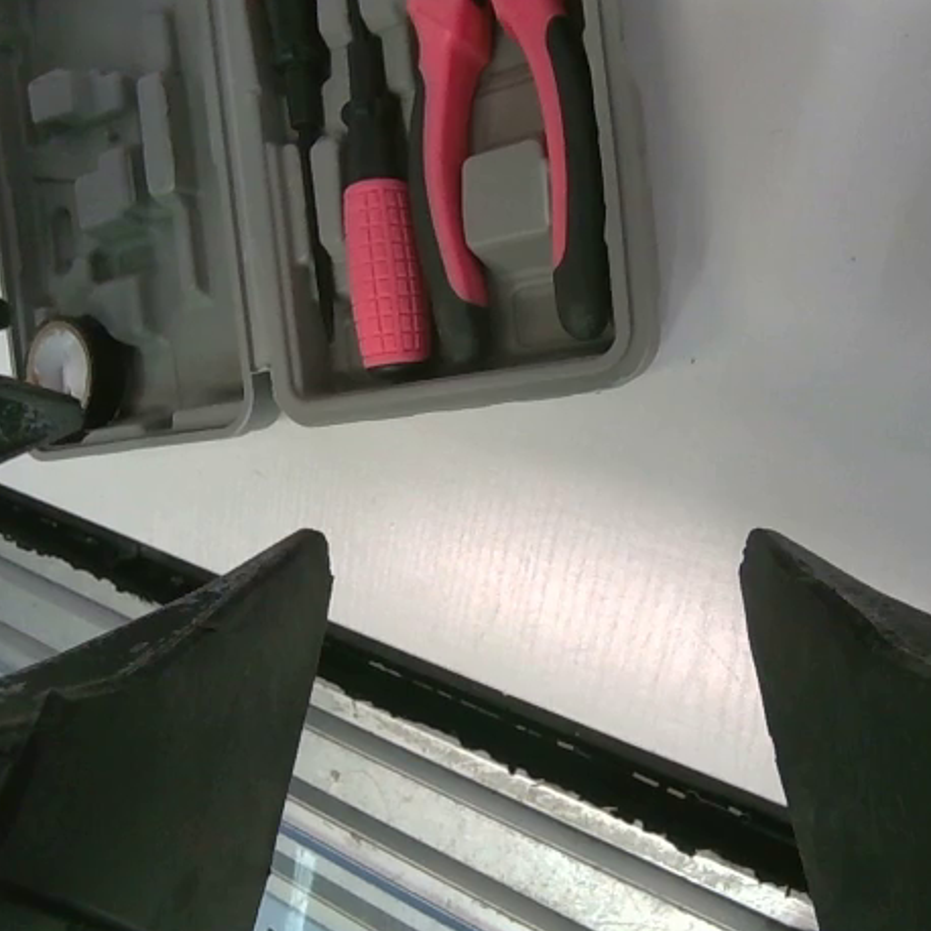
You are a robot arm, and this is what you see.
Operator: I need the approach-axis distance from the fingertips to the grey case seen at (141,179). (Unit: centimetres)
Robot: Around 16.8 cm
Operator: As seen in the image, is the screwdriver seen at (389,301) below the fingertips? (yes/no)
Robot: No
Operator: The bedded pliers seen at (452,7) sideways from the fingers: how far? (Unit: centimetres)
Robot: 2.1 cm to the left
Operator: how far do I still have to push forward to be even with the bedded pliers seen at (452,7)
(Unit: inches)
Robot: Around 5.5 in
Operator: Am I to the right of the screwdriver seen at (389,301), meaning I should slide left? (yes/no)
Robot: Yes
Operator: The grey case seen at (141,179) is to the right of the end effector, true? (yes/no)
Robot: No
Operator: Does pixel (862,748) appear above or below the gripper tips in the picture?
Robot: Below
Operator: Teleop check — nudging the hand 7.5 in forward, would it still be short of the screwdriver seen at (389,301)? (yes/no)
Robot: No
